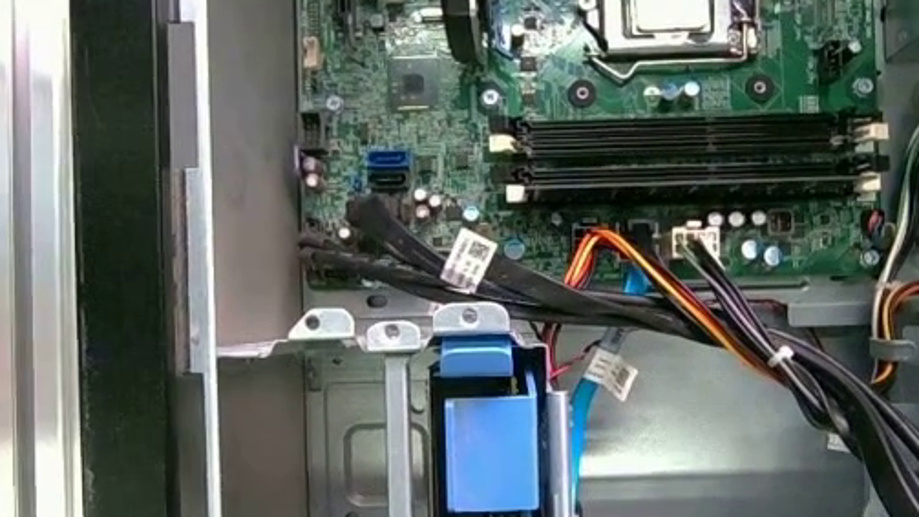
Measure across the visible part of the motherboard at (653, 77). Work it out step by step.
True size ≈ 24.4 cm
Edge pixels: (300, 77), (876, 77)
Apparent size = 876 − 300 = 576 px
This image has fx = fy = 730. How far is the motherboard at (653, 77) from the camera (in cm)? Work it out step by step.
Distance from the camera = focal length × true size ÷ apparent size = 730 × 24.4 ÷ 576 = 30.9 cm
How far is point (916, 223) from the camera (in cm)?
29.7
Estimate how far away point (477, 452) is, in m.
0.166
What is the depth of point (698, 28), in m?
0.299
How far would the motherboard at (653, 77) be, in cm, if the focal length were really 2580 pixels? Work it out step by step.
Distance from the camera = focal length × true size ÷ apparent size = 2580 × 24.4 ÷ 576 = 109.3 cm
